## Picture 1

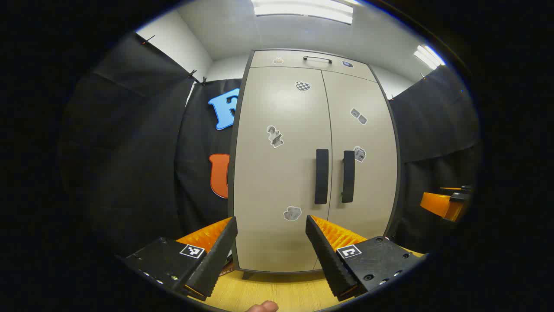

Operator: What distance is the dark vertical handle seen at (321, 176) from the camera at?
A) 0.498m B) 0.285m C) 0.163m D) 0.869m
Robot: B
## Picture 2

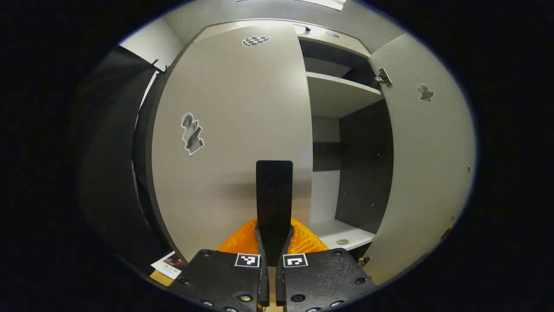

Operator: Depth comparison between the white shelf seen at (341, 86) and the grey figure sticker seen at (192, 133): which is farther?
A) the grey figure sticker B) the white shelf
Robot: B
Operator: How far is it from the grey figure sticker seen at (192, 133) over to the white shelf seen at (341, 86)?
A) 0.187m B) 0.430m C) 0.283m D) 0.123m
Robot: C
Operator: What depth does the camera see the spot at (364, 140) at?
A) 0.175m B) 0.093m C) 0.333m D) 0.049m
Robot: C
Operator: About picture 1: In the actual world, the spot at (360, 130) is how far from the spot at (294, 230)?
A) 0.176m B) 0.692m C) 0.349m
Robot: C
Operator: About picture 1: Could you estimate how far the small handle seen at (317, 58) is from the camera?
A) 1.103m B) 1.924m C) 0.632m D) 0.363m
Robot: D
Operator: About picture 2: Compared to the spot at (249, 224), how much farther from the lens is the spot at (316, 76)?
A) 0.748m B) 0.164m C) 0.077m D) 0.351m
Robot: C
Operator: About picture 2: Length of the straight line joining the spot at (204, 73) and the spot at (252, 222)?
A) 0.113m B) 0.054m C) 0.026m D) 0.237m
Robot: D
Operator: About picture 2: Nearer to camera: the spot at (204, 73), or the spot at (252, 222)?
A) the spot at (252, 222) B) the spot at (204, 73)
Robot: A
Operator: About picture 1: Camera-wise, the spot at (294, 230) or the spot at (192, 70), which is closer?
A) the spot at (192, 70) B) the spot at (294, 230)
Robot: B
